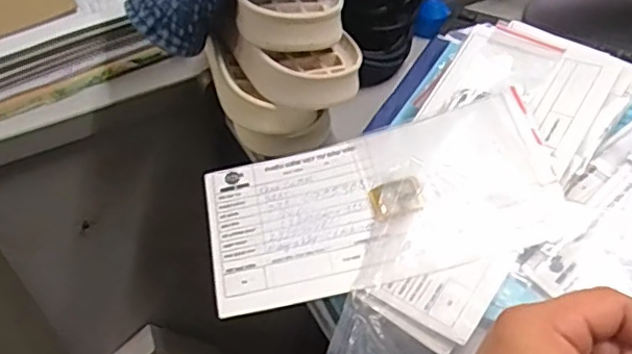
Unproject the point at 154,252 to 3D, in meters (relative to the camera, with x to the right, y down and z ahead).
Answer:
(-0.168, 0.079, 0.631)

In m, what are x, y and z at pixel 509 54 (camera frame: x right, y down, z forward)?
(0.130, -0.083, 0.409)

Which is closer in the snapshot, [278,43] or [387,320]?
[387,320]

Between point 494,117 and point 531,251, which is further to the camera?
point 494,117

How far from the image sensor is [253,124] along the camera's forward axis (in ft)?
1.33

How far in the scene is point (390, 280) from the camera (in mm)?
346

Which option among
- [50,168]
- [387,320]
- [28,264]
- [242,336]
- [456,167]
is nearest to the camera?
[387,320]

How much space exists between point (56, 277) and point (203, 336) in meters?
0.19

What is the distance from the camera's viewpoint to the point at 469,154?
37.1 cm

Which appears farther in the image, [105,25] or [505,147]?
[105,25]

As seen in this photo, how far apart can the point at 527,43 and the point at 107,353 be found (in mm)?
578

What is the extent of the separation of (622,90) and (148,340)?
0.56m

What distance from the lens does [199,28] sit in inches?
15.92

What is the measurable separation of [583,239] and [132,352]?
0.54 meters

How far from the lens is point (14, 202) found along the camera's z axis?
522 mm

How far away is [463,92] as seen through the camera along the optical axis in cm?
40.6

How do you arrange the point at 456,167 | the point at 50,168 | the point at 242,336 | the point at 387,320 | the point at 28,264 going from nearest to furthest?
the point at 387,320 < the point at 456,167 < the point at 50,168 < the point at 28,264 < the point at 242,336

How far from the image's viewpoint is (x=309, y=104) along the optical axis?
404 millimetres

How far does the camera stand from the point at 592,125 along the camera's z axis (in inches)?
14.60

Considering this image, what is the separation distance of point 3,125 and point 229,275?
252 millimetres

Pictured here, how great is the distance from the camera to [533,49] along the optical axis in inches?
16.12

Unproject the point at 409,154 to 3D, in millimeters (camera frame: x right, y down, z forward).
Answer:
(58, -14, 379)

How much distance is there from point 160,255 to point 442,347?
0.38 meters
